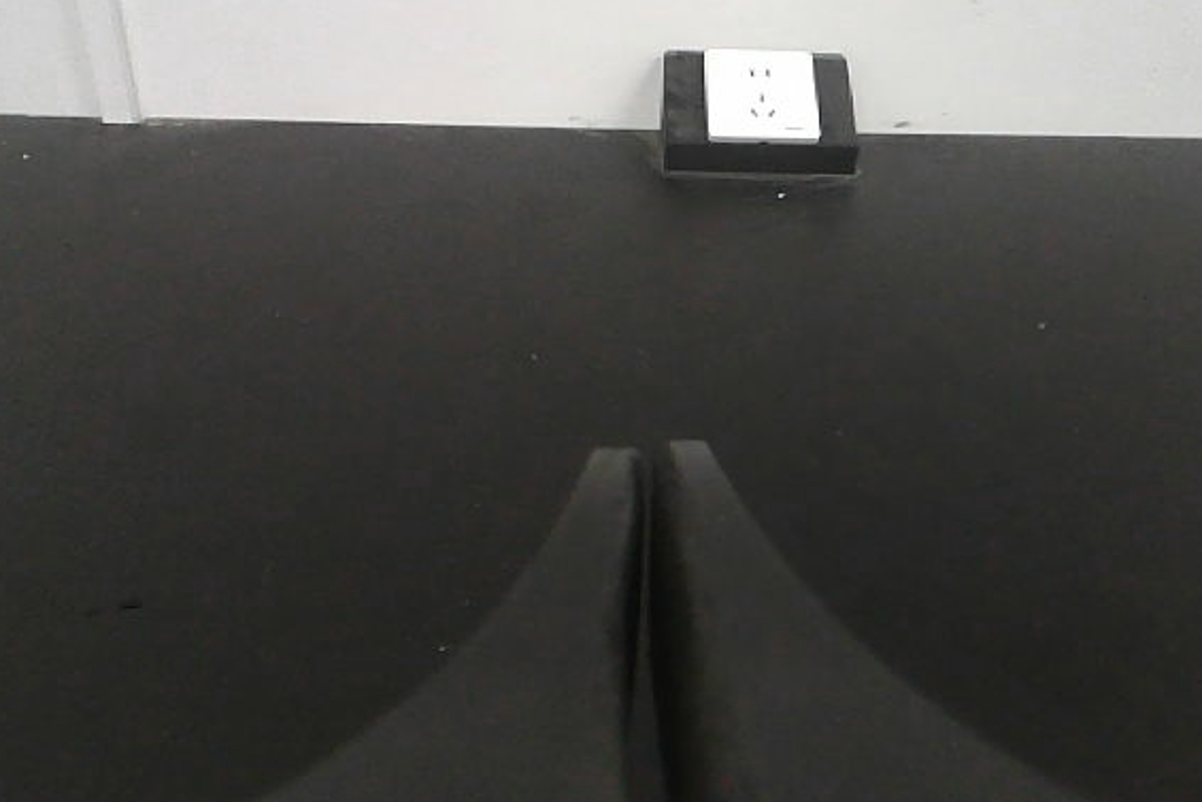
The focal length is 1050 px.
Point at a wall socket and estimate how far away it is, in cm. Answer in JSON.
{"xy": [758, 92], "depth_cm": 80.6}
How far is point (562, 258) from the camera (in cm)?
66.7
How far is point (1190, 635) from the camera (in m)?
0.409
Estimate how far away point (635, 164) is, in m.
0.802
